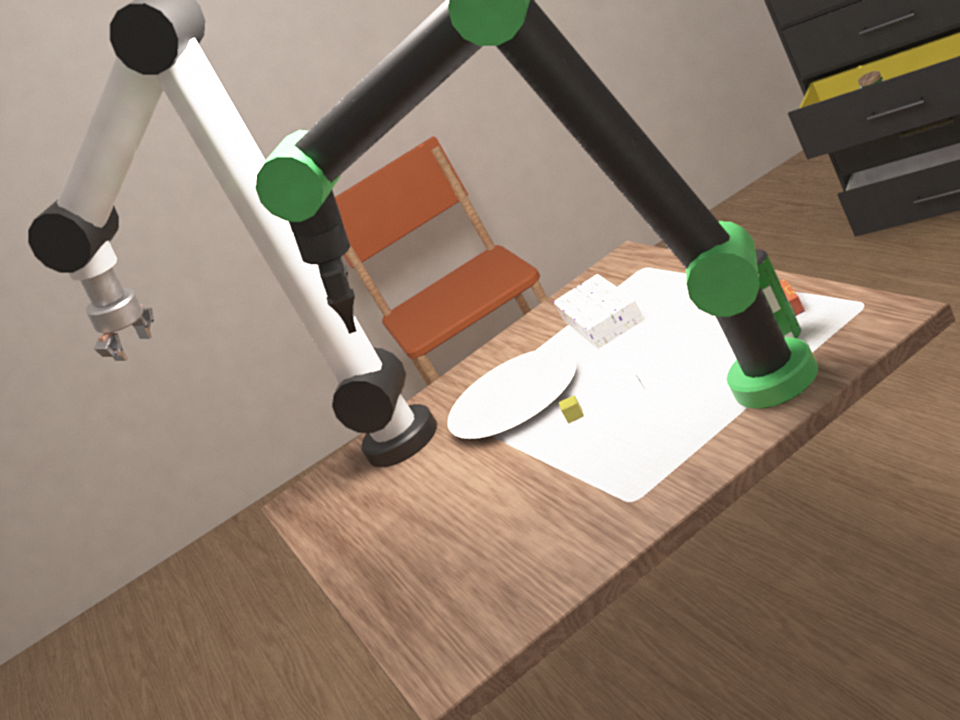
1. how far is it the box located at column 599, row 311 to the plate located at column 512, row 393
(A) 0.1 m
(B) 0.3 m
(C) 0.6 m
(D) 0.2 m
(D) 0.2 m
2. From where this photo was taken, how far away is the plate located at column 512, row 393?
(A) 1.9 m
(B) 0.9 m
(A) 1.9 m
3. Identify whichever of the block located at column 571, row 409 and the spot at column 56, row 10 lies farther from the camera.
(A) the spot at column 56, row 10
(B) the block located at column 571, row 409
(A) the spot at column 56, row 10
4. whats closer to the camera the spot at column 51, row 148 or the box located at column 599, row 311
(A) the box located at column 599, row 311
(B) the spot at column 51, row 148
(A) the box located at column 599, row 311
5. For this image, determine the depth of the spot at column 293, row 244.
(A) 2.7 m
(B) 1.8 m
(B) 1.8 m
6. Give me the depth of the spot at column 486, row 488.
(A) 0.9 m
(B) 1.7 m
(B) 1.7 m
